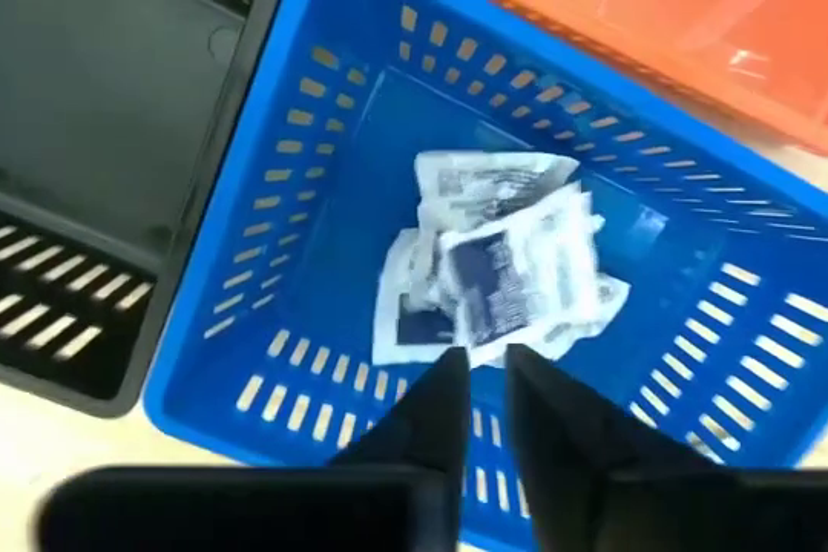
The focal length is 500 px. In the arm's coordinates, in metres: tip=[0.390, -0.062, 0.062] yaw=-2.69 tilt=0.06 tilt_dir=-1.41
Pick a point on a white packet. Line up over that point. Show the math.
White packet: at (411, 335)
Where the gripper would land: (471, 302)
Offset right in the image ~ -0.019 m
Offset up in the image ~ -0.015 m
Image right, in the arm's axes = (cos(yaw), sin(yaw)) = (cos(-2.69), sin(-2.69)) = (-0.900, -0.436)
Image up, in the arm's axes = (-sin(yaw), cos(yaw)) = (0.436, -0.900)
Move = offset right * image right + offset up * image up = -0.019 * (-0.900, -0.436) + (-0.015) * (0.436, -0.900) = (0.011, 0.022) m
Goal = tip + move = (0.390, -0.062) + (0.011, 0.022) = (0.401, -0.040) m
Distance to move = sqrt(0.011**2 + 0.022**2) = 0.025 m
Lined up to begin with (within 0.02 m)? 0.025 >= 0.02, so no
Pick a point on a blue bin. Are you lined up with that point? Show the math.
Blue bin: at (776, 299)
Where the gripper would land: (471, 302)
Offset right in the image ~ 0.086 m
Offset up in the image ~ 0.003 m
Image right, in the arm's axes = (cos(yaw), sin(yaw)) = (cos(-2.69), sin(-2.69)) = (-0.900, -0.436)
Image up, in the arm's axes = (-sin(yaw), cos(yaw)) = (0.436, -0.900)
Move = offset right * image right + offset up * image up = 0.086 * (-0.900, -0.436) + 0.003 * (0.436, -0.900) = (-0.076, -0.040) m
Goal = tip + move = (0.390, -0.062) + (-0.076, -0.040) = (0.314, -0.102) m
Distance to move = sqrt((-0.076)**2 + (-0.040)**2) = 0.086 m
Lined up (within 0.02 m)? 0.086 >= 0.02, so no
